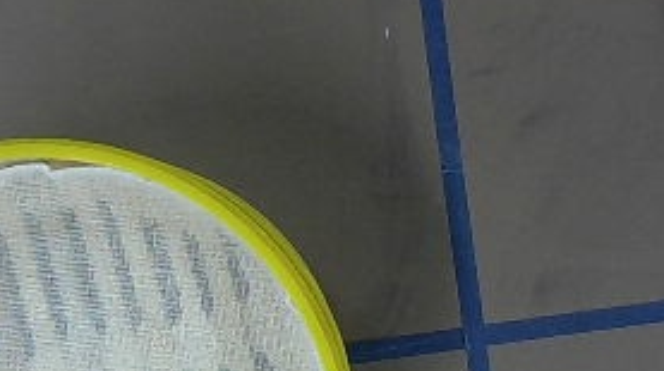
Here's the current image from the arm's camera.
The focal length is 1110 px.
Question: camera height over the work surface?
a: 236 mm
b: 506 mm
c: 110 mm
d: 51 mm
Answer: b

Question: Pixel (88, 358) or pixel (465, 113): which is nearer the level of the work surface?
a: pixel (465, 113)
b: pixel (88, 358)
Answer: a

